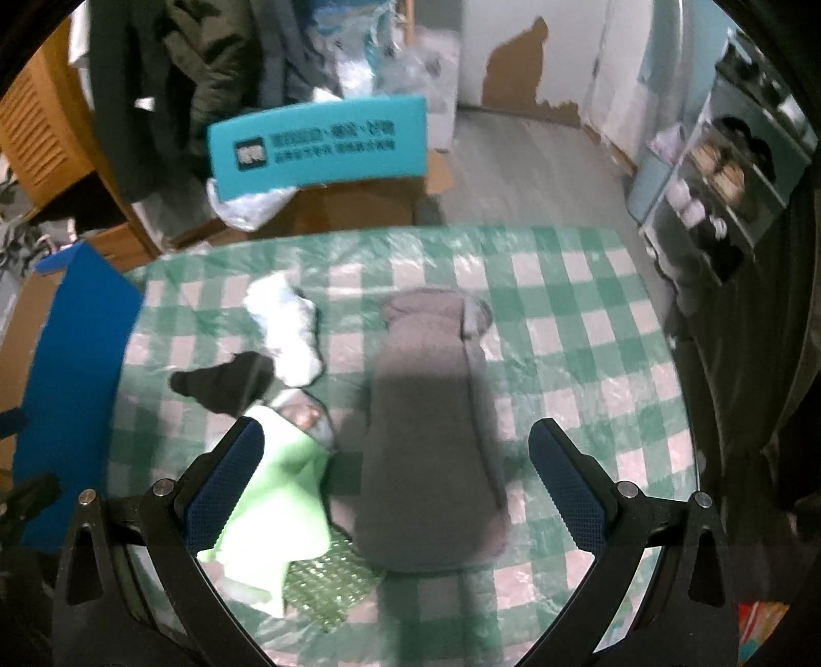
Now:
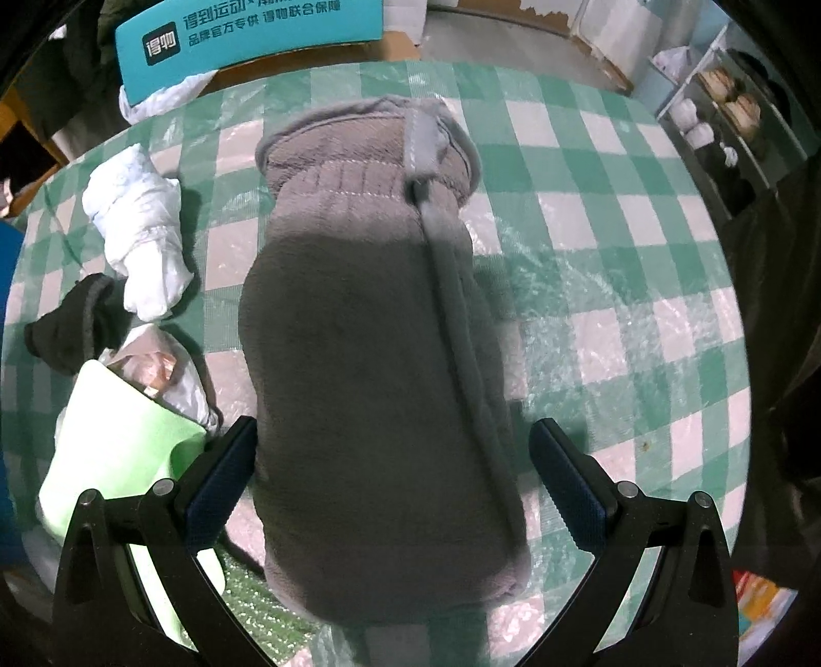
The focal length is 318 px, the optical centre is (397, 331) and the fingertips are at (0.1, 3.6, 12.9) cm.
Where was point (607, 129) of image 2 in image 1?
[580, 262]
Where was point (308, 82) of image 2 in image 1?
[388, 241]
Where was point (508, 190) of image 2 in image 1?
[508, 320]
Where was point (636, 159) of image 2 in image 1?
[600, 281]
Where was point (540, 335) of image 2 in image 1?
[523, 405]
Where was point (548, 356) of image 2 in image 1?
[528, 416]
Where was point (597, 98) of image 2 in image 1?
[576, 239]
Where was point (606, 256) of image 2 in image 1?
[569, 355]
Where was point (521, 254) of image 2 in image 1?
[513, 359]
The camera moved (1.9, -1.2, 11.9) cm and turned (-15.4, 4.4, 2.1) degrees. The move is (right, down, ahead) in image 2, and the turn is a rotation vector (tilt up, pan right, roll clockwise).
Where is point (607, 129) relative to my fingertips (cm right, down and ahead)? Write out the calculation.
Match in image 1: (580, 262)
Lens distortion: too large to triangulate
Estimated depth ≈ 15.2 cm
Right of the camera ≈ 14.8 cm
Down from the camera ≈ -14.3 cm
Offset = (right, down, depth) - fingertips = (14.8, -14.3, 15.2) - (0.1, 3.6, 12.9) = (14.7, -17.9, 2.3) cm
Is that point where the fingertips would close? no
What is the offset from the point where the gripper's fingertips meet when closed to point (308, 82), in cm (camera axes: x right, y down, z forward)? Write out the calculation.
Match in image 1: (388, 241)
Lens distortion: too large to triangulate
Estimated depth ≈ 14.3 cm
Right of the camera ≈ -5.4 cm
Down from the camera ≈ -15.2 cm
Offset = (right, down, depth) - fingertips = (-5.4, -15.2, 14.3) - (0.1, 3.6, 12.9) = (-5.5, -18.8, 1.4) cm
Is that point where the fingertips would close? no
